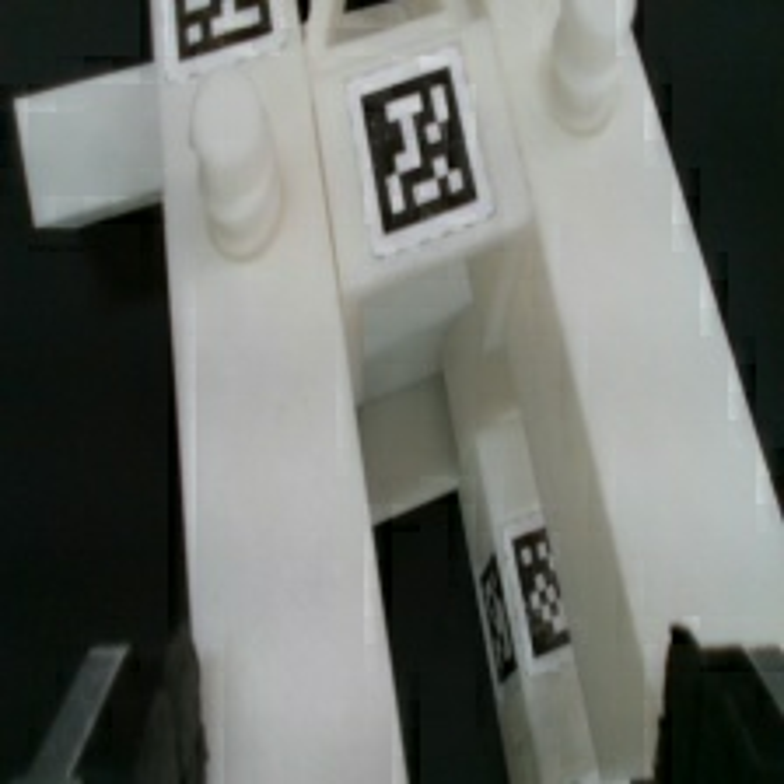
1. Range to the square tag located at x=421, y=173, in inches?
It's roughly 5.2 inches from the lens.
2. Please work out how wide the square tag located at x=421, y=173 is. Measure in inches.
1.1 inches
